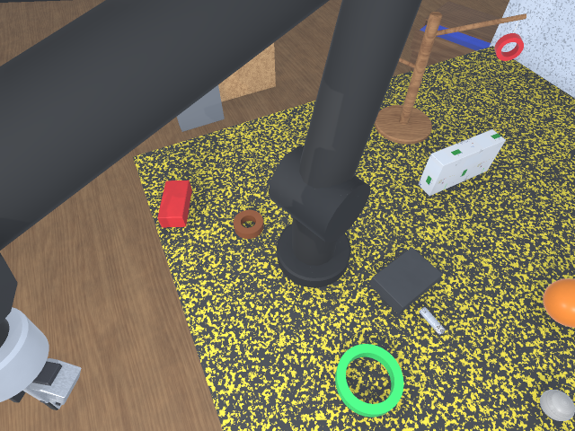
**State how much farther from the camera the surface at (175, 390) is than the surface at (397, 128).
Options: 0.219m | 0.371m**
0.219m

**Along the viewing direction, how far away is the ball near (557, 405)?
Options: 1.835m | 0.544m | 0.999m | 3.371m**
0.544m

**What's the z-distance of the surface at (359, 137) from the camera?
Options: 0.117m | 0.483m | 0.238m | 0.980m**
0.483m

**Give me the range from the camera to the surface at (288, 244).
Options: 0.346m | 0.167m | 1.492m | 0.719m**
0.719m

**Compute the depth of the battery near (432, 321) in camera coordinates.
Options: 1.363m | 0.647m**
0.647m

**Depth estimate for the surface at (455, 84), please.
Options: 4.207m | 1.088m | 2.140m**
1.088m

